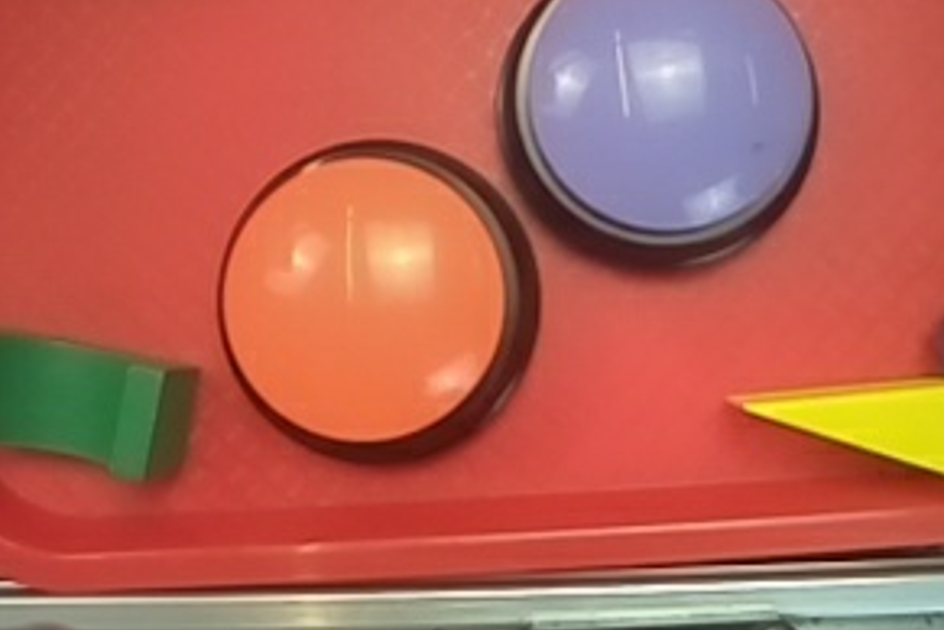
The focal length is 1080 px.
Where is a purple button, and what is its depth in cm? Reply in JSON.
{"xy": [660, 112], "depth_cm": 27.1}
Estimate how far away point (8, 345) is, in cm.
27.4
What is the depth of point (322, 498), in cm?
29.3
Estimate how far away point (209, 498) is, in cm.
29.3
